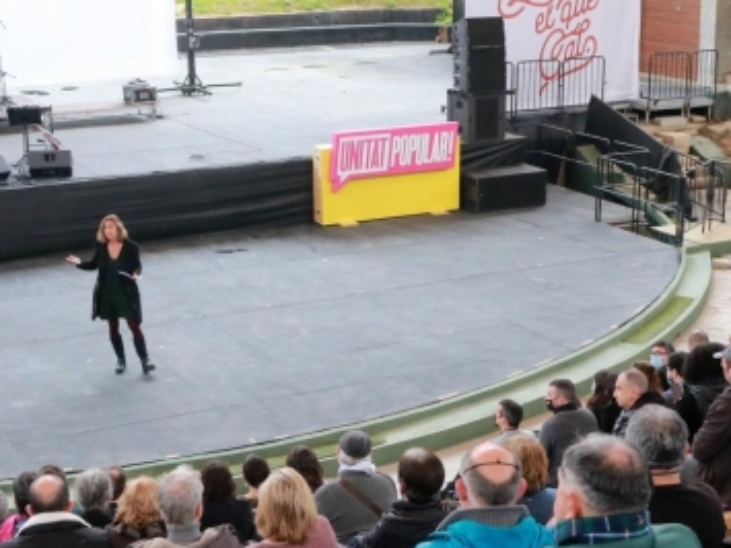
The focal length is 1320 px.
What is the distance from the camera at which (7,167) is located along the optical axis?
14.5 m

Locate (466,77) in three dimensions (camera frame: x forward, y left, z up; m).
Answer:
(16.63, -1.28, 2.48)

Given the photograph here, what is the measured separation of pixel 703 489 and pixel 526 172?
12.3 meters

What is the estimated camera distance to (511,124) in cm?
1790

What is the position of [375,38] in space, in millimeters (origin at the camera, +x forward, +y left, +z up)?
(31370, -250, 5603)

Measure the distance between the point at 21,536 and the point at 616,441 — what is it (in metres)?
3.01

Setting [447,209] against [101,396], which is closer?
[101,396]

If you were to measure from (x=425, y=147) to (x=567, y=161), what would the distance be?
2.96 meters

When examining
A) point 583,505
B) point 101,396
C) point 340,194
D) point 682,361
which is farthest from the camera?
point 340,194

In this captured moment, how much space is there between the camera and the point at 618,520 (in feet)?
10.1

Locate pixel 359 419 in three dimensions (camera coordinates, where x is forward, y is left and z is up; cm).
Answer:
(986, 4, -108)

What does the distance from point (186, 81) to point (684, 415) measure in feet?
55.1

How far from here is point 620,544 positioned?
304cm

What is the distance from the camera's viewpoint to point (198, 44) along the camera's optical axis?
29.2 meters

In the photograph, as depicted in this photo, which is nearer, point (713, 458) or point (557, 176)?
point (713, 458)

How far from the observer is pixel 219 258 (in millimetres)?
14227

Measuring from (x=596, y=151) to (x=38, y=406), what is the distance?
10332mm

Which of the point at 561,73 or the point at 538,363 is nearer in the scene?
the point at 538,363

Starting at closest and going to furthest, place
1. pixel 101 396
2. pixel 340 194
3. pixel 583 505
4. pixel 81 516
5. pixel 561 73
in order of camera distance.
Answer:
1. pixel 583 505
2. pixel 81 516
3. pixel 101 396
4. pixel 340 194
5. pixel 561 73

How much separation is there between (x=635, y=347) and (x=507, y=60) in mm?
7220

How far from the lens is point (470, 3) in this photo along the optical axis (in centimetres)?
1767

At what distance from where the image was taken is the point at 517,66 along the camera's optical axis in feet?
59.8

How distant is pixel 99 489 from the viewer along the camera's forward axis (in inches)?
243
